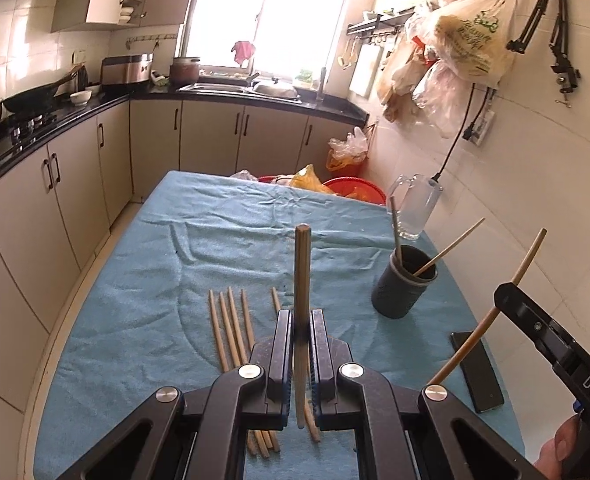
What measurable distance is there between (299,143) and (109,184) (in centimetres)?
114.8

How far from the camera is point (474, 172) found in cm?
63.8

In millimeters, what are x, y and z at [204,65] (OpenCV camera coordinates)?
(-706, -1351, 1678)

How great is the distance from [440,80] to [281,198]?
2.039 ft

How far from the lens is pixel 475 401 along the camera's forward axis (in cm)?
29.5

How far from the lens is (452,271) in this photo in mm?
702

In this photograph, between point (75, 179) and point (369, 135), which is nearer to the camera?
point (75, 179)

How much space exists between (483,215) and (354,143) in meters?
0.84

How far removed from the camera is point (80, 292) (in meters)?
1.02

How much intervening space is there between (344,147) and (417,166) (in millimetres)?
500

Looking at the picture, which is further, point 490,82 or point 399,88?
point 399,88

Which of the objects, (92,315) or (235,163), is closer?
(92,315)

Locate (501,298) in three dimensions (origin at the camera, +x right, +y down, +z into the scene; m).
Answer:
(0.129, 0.036, 0.130)

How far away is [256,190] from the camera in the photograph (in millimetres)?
653

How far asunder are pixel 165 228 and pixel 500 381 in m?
0.69

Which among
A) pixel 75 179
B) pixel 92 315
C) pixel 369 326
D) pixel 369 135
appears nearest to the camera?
pixel 92 315

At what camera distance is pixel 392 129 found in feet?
3.73

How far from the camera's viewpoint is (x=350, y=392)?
72mm

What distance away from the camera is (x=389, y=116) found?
1080 millimetres

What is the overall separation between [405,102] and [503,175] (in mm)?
630

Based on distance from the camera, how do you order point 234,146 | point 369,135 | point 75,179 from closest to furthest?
point 75,179, point 369,135, point 234,146

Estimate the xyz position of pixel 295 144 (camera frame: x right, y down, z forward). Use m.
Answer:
(0.000, -0.566, 1.534)

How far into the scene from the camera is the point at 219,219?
1.726ft
